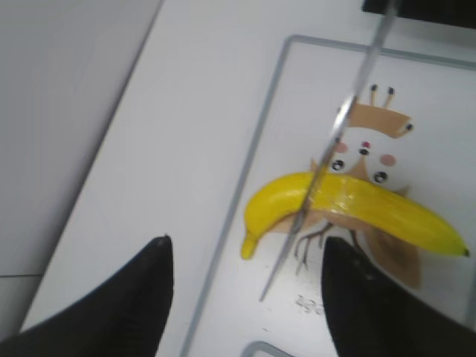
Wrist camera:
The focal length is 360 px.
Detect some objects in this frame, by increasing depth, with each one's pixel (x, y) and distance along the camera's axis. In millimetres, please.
1. yellow banana: [403, 219]; 293 mm
2. white tray: [312, 77]; 381 mm

